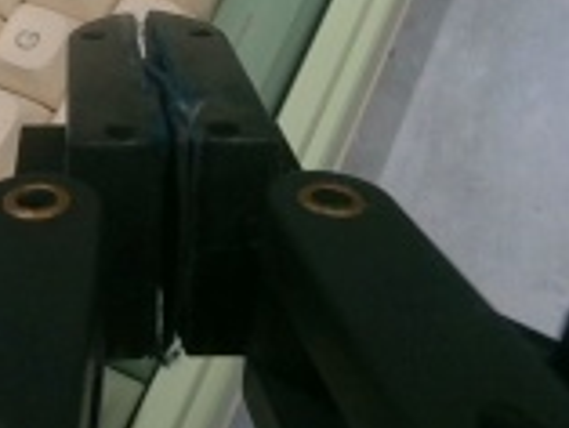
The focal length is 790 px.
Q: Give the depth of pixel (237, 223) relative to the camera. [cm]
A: 8.8 cm
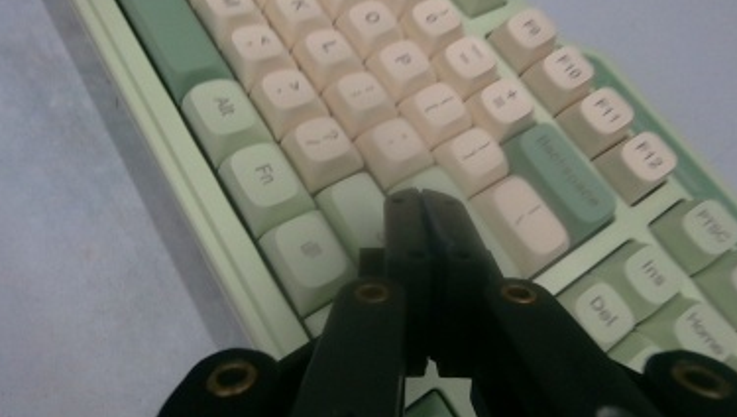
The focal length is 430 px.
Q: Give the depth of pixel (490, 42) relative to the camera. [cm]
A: 14.8 cm
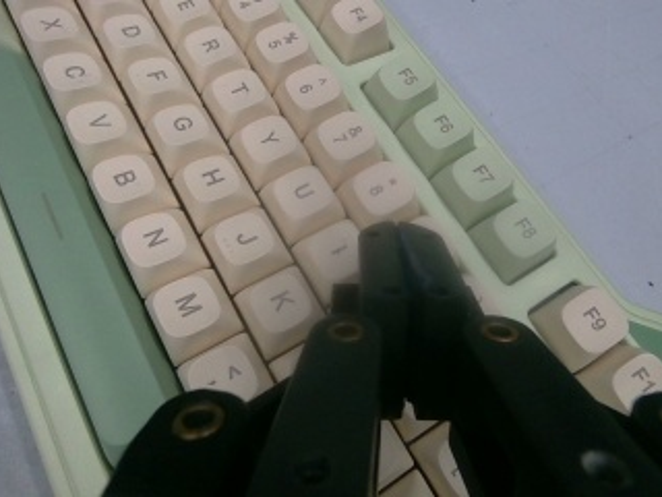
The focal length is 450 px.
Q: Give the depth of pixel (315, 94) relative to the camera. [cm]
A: 13.0 cm
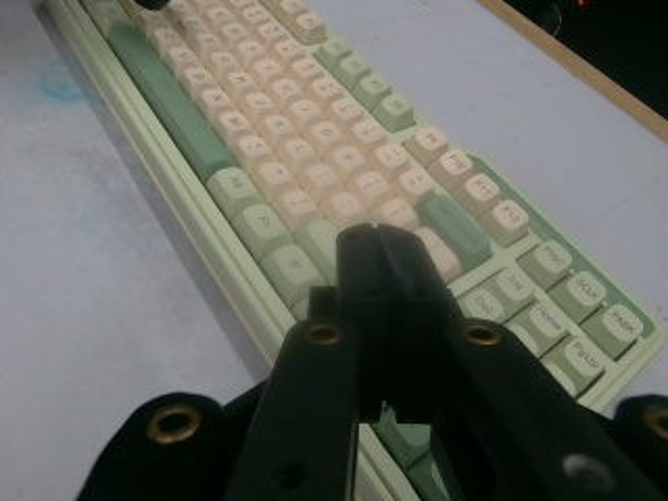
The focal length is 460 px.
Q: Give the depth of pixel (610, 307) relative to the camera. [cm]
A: 18.9 cm
